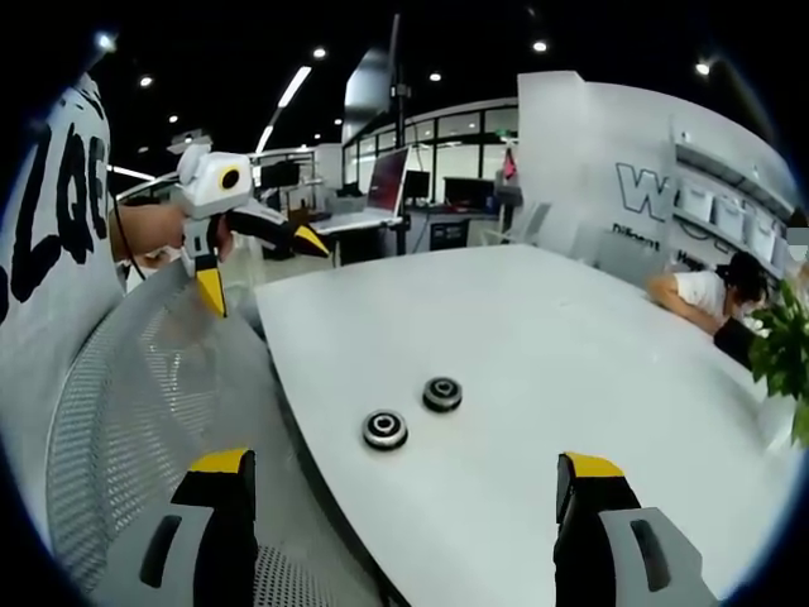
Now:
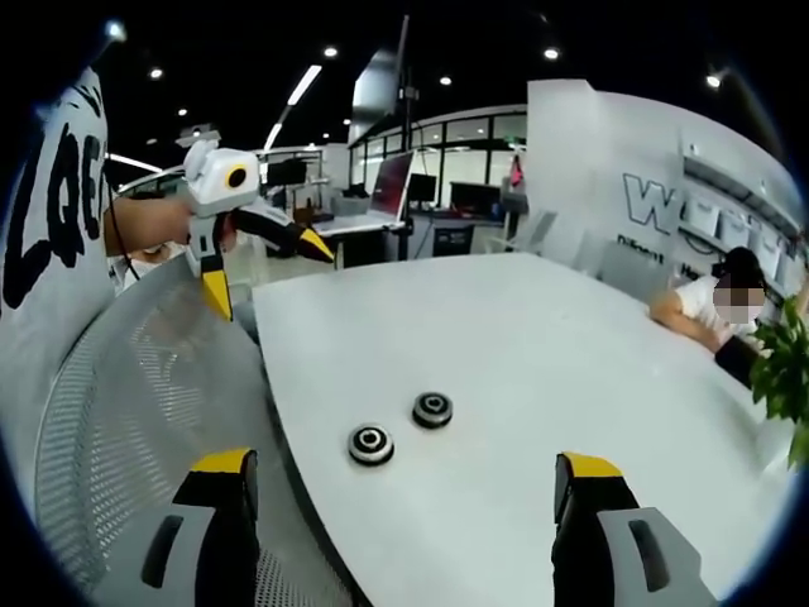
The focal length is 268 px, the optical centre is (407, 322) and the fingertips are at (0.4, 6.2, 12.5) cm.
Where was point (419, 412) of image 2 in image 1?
[429, 397]
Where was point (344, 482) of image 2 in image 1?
[360, 467]
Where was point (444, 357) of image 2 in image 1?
[449, 345]
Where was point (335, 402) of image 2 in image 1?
[346, 392]
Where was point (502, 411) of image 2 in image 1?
[508, 394]
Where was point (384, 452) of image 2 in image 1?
[398, 436]
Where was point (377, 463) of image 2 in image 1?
[391, 447]
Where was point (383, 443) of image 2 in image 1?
[397, 427]
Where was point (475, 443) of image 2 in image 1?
[483, 427]
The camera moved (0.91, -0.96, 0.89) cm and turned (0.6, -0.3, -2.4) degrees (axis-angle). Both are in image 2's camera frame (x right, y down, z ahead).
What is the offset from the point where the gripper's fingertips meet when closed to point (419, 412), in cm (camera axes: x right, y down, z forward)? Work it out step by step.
Match in image 1: (429, 397)
Lens distortion: too large to triangulate
Depth by eye ≈ 26.6 cm
Right of the camera ≈ 1.2 cm
Down from the camera ≈ 9.4 cm
Offset = (right, down, depth) − fingertips = (1.2, 9.4, 26.6) − (0.4, 6.2, 12.5) = (0.8, 3.2, 14.1) cm
Between the fingers? no
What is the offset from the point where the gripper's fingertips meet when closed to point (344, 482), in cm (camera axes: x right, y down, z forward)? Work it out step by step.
Match in image 1: (360, 467)
Lens distortion: too large to triangulate
Depth by eye ≈ 20.5 cm
Right of the camera ≈ -5.6 cm
Down from the camera ≈ 14.4 cm
Offset = (right, down, depth) − fingertips = (-5.6, 14.4, 20.5) − (0.4, 6.2, 12.5) = (-6.0, 8.2, 8.0) cm
Between the fingers? no
